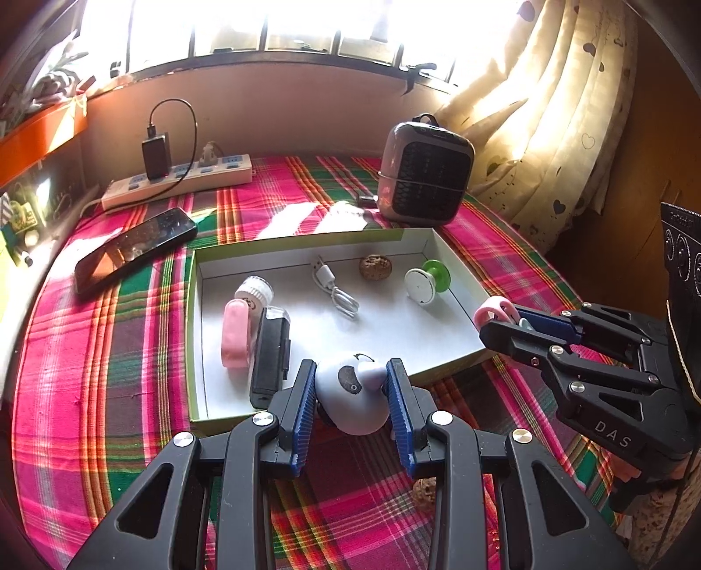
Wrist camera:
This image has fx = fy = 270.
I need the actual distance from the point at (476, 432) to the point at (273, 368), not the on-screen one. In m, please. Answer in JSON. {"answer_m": 0.118}
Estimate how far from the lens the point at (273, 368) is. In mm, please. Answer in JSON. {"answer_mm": 153}
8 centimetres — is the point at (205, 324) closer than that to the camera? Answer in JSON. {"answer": false}
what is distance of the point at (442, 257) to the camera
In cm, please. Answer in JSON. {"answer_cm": 26.9}
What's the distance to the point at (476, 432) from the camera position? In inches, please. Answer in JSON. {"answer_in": 2.9}
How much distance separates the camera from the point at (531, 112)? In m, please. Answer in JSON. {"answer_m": 0.413}
